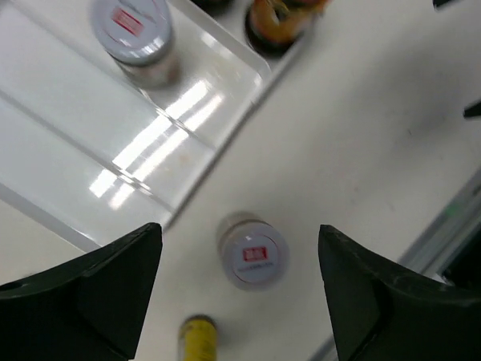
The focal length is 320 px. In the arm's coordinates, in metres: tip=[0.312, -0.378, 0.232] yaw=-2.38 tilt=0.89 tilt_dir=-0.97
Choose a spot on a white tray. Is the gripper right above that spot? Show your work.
White tray: at (71, 136)
Going straight down, the gripper lands at: (212, 207)
Gap right in the image: about -0.147 m
Gap up in the image: about 0.076 m
Image right, in the arm's axes = (cos(yaw), sin(yaw)) = (cos(-2.38), sin(-2.38)) = (-0.724, -0.690)
Image up, in the arm's axes = (-sin(yaw), cos(yaw)) = (0.690, -0.724)
Move = gap right * image right + gap up * image up = -0.147 * (-0.724, -0.690) + 0.076 * (0.690, -0.724) = (0.159, 0.046) m
New position = tip + move = (0.312, -0.378) + (0.159, 0.046) = (0.471, -0.332) m
Length of the move = sqrt(0.159^2 + 0.046^2) = 0.166 m
Lined up (within 0.02 m)? 0.166 >= 0.02, so no
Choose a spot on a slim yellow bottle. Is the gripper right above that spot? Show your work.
Slim yellow bottle: at (196, 349)
Going straight down, the gripper lands at: (212, 207)
Gap right in the image: about -0.019 m
Gap up in the image: about -0.130 m
Image right, in the arm's axes = (cos(yaw), sin(yaw)) = (cos(-2.38), sin(-2.38)) = (-0.724, -0.690)
Image up, in the arm's axes = (-sin(yaw), cos(yaw)) = (0.690, -0.724)
Move = gap right * image right + gap up * image up = -0.019 * (-0.724, -0.690) + (-0.130) * (0.690, -0.724) = (-0.076, 0.107) m
New position = tip + move = (0.312, -0.378) + (-0.076, 0.107) = (0.236, -0.271) m
Length of the move = sqrt((-0.076)^2 + 0.107^2) = 0.131 m
Lined up (within 0.02 m)? 0.131 >= 0.02, so no
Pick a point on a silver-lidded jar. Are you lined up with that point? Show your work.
Silver-lidded jar: at (131, 32)
Going straight down, the gripper lands at: (212, 207)
Gap right in the image: about -0.068 m
Gap up in the image: about 0.143 m
Image right, in the arm's axes = (cos(yaw), sin(yaw)) = (cos(-2.38), sin(-2.38)) = (-0.724, -0.690)
Image up, in the arm's axes = (-sin(yaw), cos(yaw)) = (0.690, -0.724)
Move = gap right * image right + gap up * image up = -0.068 * (-0.724, -0.690) + 0.143 * (0.690, -0.724) = (0.148, -0.057) m
New position = tip + move = (0.312, -0.378) + (0.148, -0.057) = (0.460, -0.435) m
Length of the move = sqrt(0.148^2 + (-0.057)^2) = 0.159 m
Lined up (within 0.02 m)? 0.159 >= 0.02, so no
